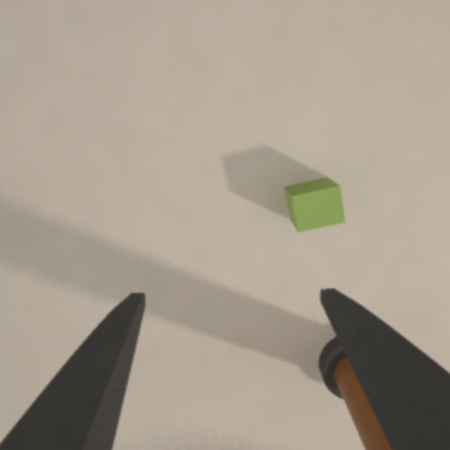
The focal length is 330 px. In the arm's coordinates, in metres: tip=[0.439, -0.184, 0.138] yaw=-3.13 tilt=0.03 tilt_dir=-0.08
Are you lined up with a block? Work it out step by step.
Block: at (315, 205)
Where the gripper would land: (221, 176)
Gap right in the image: about 0.090 m
Gap up in the image: about -0.022 m
Image right, in the arm's axes = (cos(yaw), sin(yaw)) = (cos(-3.13), sin(-3.13)) = (-1.000, -0.012)
Image up, in the arm's axes = (-sin(yaw), cos(yaw)) = (0.012, -1.000)
Move = gap right * image right + gap up * image up = 0.090 * (-1.000, -0.012) + (-0.022) * (0.012, -1.000) = (-0.090, 0.021) m
Target = tip + move = (0.439, -0.184) + (-0.090, 0.021) = (0.349, -0.163) m
Length of the move = sqrt((-0.090)^2 + 0.021^2) = 0.092 m
Lined up (within 0.02 m)? 0.092 >= 0.02, so no
